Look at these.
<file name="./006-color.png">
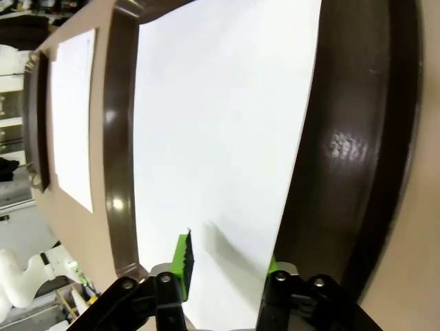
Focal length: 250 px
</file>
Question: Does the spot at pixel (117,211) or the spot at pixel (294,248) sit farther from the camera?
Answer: The spot at pixel (117,211)

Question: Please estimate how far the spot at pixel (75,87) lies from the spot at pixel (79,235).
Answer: Roughly 312mm

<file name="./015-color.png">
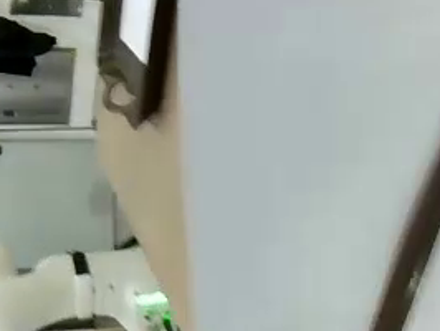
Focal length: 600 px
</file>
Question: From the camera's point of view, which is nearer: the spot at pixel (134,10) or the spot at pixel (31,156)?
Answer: The spot at pixel (134,10)

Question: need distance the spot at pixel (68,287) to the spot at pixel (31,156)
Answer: Roughly 4216mm

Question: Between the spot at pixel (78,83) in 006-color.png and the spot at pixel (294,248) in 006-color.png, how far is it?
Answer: Roughly 407mm

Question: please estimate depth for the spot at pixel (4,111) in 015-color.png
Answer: Roughly 4745mm

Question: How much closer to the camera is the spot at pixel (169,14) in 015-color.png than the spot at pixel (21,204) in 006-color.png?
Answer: 2936mm

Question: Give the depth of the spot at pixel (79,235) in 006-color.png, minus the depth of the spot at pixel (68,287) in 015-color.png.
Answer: -482mm

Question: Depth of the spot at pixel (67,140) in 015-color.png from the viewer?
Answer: Roughly 5006mm

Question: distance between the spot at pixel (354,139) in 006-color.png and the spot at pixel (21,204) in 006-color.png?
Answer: Roughly 5193mm

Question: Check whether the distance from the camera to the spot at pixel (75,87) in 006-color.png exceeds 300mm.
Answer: Yes

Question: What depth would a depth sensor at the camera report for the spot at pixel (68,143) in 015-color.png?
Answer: Roughly 5018mm

